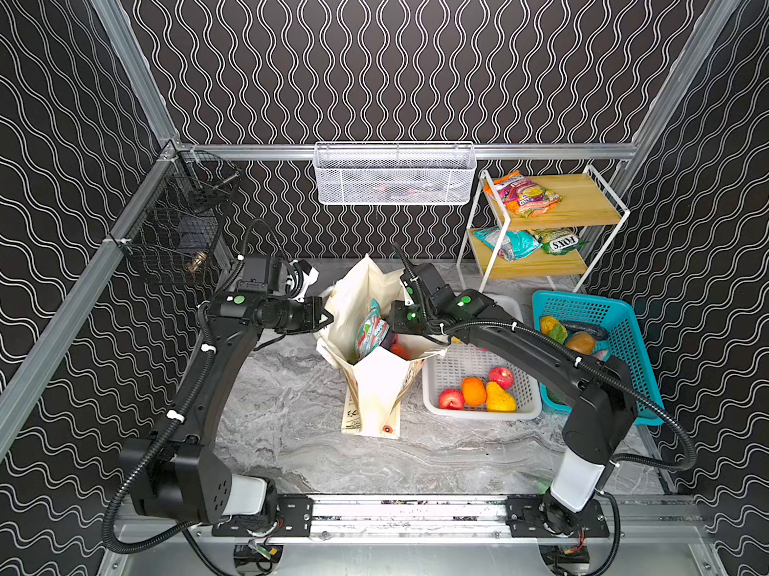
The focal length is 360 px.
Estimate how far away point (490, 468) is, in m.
0.828
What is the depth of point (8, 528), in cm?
53.4
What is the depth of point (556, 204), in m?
0.866
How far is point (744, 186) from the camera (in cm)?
66.3
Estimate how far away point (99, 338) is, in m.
0.708
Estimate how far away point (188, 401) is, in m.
0.442
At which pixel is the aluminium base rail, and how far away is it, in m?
(297, 516), 0.760 m
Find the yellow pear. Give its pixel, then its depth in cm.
(498, 399), 86.0 cm
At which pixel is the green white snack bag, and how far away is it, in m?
(553, 240), 1.013 m
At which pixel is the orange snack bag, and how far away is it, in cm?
(520, 195), 85.5 cm
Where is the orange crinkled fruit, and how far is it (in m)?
(474, 388), 0.882 m
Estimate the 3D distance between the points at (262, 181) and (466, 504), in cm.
98.0
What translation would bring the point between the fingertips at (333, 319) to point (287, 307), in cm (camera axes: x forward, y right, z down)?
-12.2, -6.8, -2.8
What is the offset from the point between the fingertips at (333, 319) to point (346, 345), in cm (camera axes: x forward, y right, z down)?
13.1, 1.5, 7.2
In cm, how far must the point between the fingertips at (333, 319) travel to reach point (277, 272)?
18.3
